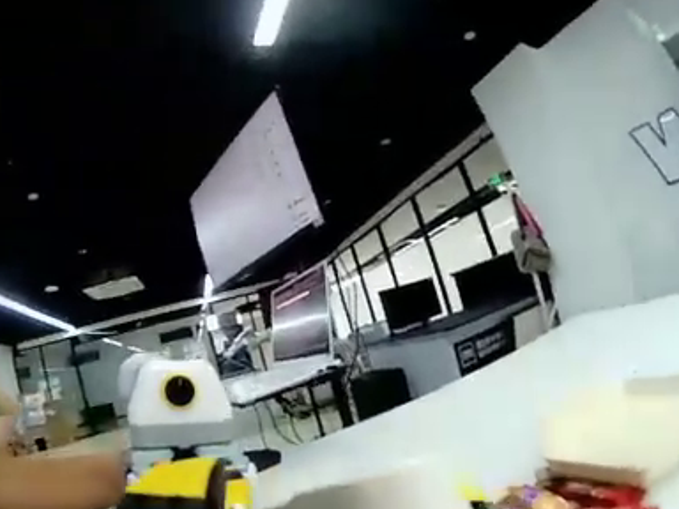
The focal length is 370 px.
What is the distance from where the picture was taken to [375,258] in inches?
215.26

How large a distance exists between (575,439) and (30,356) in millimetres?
6258

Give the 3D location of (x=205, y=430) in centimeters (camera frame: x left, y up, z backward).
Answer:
(9.3, -12.3, -22.8)

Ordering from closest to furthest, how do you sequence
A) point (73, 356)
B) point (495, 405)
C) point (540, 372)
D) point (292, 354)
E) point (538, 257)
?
point (495, 405) → point (540, 372) → point (292, 354) → point (538, 257) → point (73, 356)

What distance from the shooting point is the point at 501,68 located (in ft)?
8.44

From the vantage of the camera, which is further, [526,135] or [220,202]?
[526,135]

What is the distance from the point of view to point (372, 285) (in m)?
5.59

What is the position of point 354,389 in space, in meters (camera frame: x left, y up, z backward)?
(-0.133, -1.069, -2.817)

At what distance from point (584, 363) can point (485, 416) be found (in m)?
0.26

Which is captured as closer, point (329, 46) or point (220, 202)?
point (220, 202)

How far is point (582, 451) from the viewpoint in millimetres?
283

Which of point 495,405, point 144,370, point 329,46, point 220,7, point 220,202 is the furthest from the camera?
point 329,46

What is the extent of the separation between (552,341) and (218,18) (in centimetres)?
215.8

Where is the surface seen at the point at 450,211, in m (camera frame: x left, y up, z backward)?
(-1.314, 0.530, -4.272)

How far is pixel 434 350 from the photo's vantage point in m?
2.36

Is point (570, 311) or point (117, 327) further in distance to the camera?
point (117, 327)

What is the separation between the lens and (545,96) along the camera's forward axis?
234.4 centimetres

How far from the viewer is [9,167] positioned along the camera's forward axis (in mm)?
1907

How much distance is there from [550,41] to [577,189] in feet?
3.85

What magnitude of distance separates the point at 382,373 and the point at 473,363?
28.94 inches

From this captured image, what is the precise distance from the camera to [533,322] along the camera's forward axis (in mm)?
2425

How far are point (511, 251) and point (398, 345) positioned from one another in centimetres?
148.2

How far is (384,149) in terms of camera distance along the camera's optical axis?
12.435 ft
